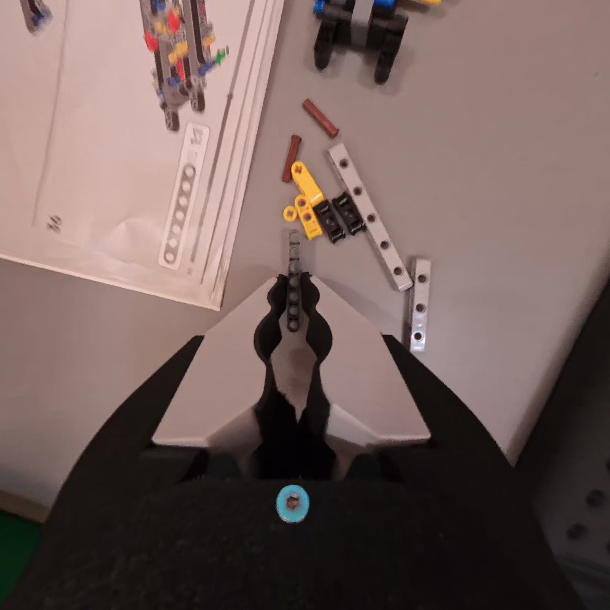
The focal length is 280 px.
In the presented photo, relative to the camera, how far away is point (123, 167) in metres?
0.156

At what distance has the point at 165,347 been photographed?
6.60 inches

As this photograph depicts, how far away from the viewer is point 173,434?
0.208ft

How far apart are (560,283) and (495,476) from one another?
0.505 feet

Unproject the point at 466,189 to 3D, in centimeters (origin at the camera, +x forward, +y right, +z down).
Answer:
(15.7, 8.9, -6.3)

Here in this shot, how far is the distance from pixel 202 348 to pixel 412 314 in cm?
11.5

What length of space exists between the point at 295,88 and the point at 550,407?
0.229 metres

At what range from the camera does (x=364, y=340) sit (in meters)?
0.095

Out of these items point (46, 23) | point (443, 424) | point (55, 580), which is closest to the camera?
point (55, 580)

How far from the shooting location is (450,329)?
164 mm

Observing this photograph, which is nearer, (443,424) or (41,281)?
(443,424)

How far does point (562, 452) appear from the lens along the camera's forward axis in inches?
5.94

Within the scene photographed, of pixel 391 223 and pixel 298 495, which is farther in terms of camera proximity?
pixel 391 223

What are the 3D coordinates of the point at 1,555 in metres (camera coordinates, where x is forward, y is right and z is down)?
(0.153, -0.178, 0.147)

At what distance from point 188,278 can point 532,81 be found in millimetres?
213

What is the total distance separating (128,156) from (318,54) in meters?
0.114

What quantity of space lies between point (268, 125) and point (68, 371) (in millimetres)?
193

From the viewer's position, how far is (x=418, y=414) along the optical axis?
0.070m

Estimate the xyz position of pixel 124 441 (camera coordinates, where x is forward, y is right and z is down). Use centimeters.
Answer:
(6.2, -4.2, 3.2)

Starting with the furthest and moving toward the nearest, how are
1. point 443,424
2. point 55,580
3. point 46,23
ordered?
point 46,23, point 443,424, point 55,580

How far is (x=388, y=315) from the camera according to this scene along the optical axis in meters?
0.164

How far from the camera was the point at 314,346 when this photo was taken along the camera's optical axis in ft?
0.354

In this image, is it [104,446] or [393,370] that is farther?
[393,370]
